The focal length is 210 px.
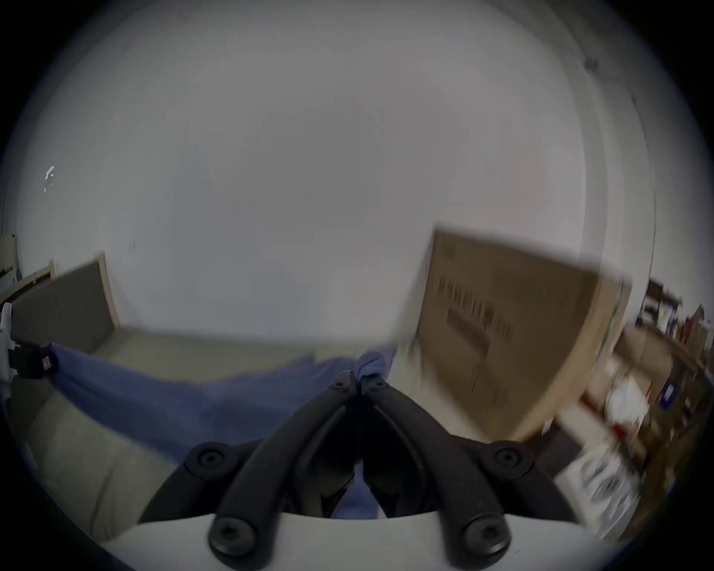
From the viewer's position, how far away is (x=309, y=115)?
1.787 feet

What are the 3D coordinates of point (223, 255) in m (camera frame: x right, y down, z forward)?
(-0.468, -0.105, 0.641)

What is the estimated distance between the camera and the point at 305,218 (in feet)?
2.157

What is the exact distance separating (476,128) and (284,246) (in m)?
0.914

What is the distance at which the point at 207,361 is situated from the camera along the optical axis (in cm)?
58.1

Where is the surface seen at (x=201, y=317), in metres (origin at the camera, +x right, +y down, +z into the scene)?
(-0.621, 0.127, 0.694)

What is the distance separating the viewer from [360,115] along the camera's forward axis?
0.570 m

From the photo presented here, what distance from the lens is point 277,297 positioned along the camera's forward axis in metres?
0.725

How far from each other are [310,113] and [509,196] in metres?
0.892

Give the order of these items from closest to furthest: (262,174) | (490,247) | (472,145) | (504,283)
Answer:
(504,283) → (490,247) → (262,174) → (472,145)

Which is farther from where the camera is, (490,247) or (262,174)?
(262,174)

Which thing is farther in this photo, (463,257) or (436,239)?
(436,239)

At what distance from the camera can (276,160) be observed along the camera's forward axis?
57.8 centimetres

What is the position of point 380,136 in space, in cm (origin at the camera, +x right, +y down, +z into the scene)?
(8.0, -51.2, 60.6)

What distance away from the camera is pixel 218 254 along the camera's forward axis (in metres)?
0.636

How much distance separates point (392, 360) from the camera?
74.1 centimetres

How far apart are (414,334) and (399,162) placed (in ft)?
2.265

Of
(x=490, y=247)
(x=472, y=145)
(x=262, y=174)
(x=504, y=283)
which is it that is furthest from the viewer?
(x=472, y=145)

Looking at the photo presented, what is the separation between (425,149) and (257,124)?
0.597 meters

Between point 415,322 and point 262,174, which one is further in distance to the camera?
point 415,322

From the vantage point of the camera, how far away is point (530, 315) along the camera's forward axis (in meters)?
0.343

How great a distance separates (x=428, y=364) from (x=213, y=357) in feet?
2.579

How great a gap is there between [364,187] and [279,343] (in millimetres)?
653
